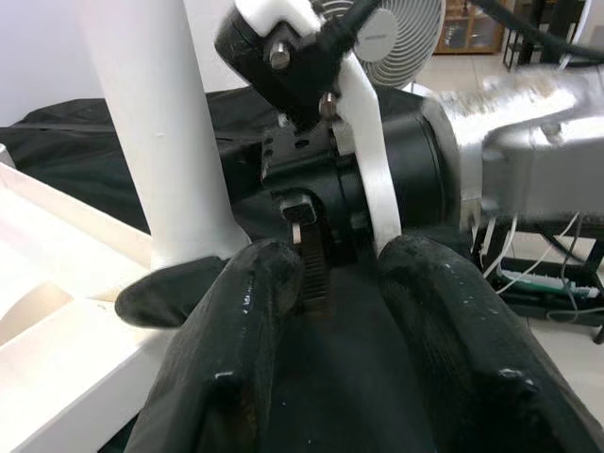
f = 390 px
The spot at (300, 223) has a depth from the camera of 14.0 centimetres.
In this image, the depth of the spot at (472, 438) is roughly 6.1 centimetres.
The spot at (397, 277) and the spot at (187, 153) differ in depth, and the closer of them is the spot at (397, 277).
